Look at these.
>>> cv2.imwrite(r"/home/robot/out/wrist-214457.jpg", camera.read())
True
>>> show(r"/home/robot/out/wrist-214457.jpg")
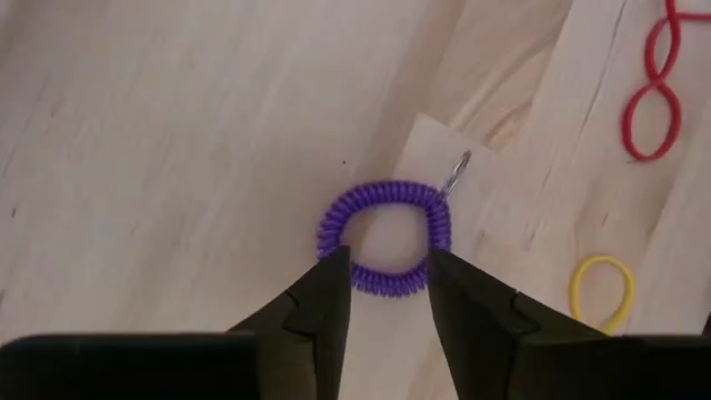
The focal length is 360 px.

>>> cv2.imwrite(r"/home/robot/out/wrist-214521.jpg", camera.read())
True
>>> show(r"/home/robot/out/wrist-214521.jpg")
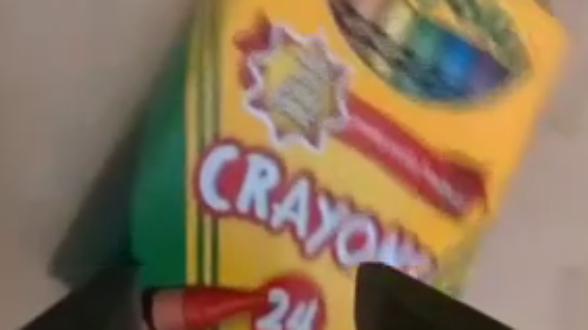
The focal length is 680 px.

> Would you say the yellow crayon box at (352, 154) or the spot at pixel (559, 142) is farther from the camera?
the spot at pixel (559, 142)
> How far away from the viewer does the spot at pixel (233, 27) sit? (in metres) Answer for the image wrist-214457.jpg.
0.127 meters
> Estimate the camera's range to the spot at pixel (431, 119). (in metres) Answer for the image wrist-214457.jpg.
0.146 meters
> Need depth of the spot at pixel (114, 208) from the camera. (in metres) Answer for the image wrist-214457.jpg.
0.123 meters
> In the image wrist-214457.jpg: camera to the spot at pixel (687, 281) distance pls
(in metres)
0.184 meters
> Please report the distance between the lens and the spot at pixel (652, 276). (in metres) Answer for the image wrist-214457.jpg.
0.179 meters
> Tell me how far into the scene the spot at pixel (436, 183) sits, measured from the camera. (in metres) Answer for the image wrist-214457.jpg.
0.149 meters
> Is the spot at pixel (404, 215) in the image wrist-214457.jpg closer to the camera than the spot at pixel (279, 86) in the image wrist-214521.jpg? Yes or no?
no
